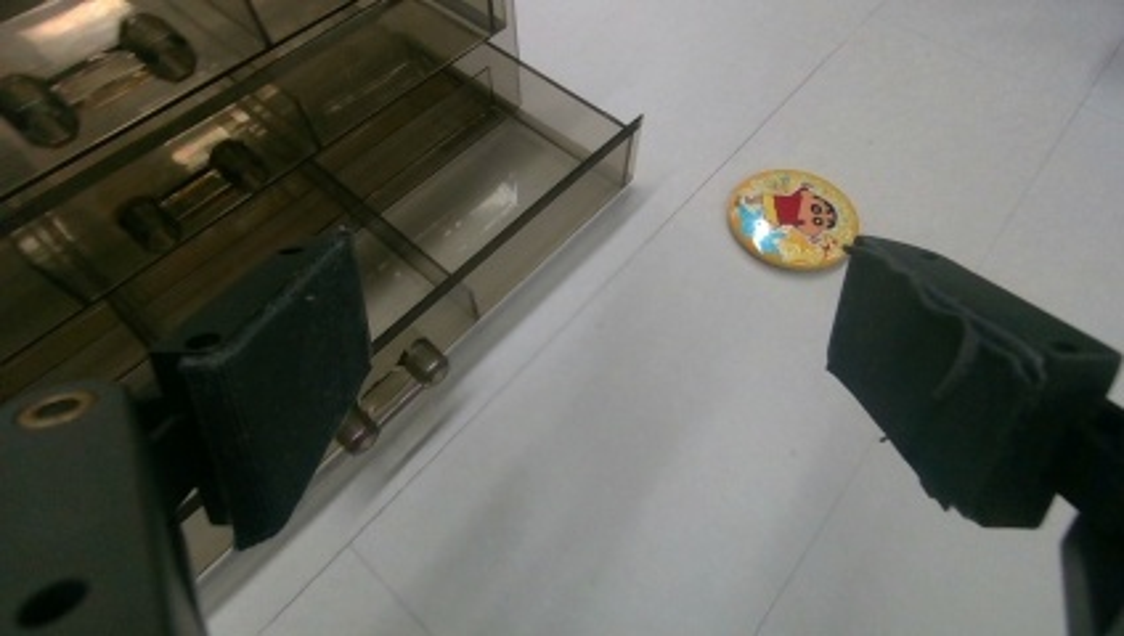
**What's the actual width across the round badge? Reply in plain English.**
The real width of the round badge is roughly 4.3 centimeters.

